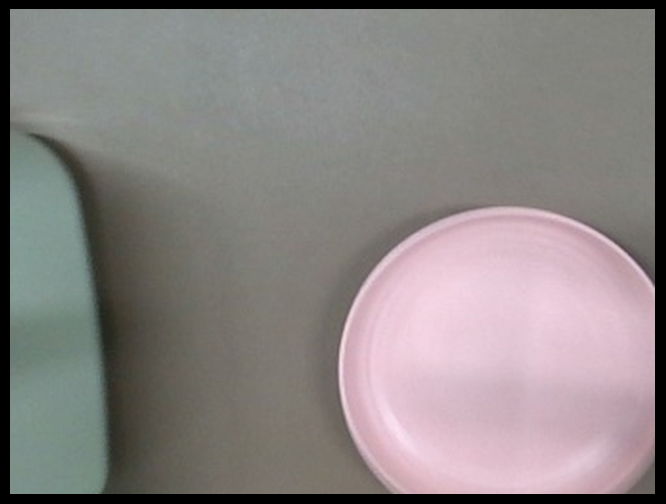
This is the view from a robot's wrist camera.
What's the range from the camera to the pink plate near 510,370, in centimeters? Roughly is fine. 44 cm.
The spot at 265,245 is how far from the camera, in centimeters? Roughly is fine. 46 cm.
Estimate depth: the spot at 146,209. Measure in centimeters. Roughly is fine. 47 cm.
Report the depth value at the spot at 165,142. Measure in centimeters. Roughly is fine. 46 cm.
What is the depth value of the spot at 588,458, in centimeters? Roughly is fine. 43 cm.
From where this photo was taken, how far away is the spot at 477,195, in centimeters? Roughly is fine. 43 cm.
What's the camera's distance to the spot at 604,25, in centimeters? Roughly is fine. 41 cm.
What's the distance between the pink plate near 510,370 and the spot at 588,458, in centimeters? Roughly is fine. 7 cm.
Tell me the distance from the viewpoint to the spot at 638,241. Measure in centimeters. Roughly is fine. 42 cm.
